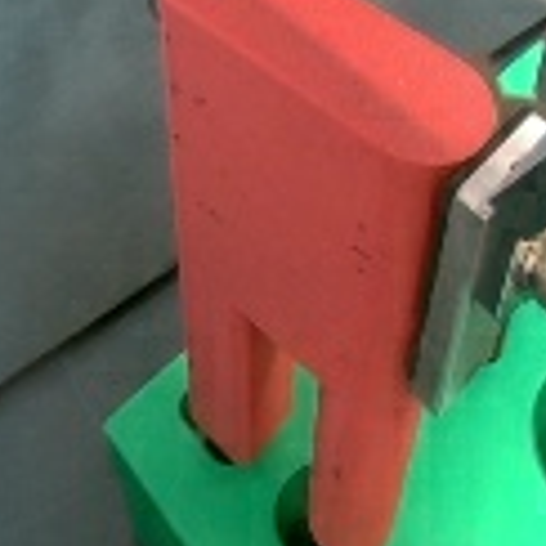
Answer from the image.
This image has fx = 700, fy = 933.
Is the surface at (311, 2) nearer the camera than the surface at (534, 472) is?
yes
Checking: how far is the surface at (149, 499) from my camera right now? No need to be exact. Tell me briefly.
Depth: 8 inches.
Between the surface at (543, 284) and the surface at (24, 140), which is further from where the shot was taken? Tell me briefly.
The surface at (24, 140), by depth.
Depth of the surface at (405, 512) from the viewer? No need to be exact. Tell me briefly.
The depth is 8 inches.
